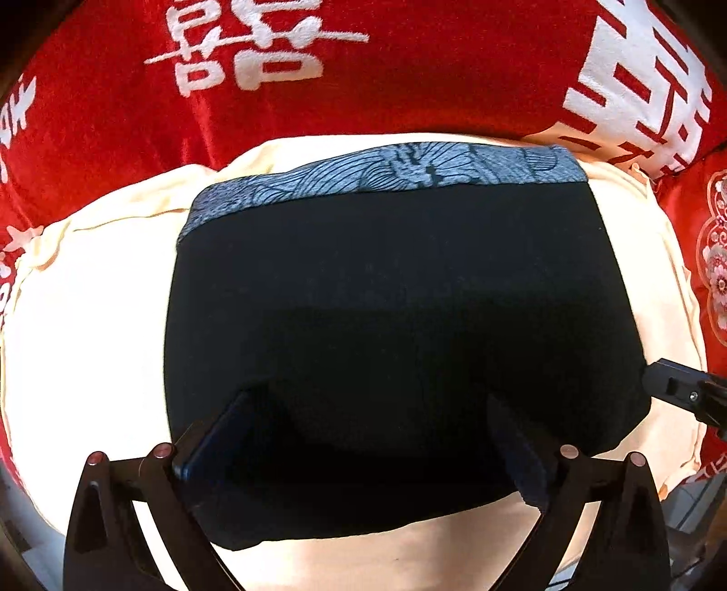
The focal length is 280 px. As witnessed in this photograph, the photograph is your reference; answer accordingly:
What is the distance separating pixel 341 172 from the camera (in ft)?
0.41

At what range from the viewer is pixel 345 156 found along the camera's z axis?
0.13 m

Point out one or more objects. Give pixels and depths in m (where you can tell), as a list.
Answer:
- cream cushion (91, 328)
- folded black pants (400, 328): 0.108 m

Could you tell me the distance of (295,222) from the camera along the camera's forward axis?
0.12 m

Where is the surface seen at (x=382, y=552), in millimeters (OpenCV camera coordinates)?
(12, 166, 141)

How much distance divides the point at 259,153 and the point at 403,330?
0.19 metres

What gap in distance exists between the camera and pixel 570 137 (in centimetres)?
18.9

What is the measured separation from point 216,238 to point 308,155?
0.12 m

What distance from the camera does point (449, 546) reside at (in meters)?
0.14

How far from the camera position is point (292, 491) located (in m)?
0.10

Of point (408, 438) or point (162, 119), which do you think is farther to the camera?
point (162, 119)

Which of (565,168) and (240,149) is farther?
(240,149)

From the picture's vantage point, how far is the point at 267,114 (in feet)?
0.56

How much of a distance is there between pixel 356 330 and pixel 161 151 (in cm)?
24.6

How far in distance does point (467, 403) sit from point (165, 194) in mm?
284

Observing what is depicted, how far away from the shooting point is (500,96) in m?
0.16

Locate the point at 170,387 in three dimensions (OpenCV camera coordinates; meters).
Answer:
(-0.093, 0.037, 0.107)

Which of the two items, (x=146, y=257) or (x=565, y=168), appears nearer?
(x=565, y=168)
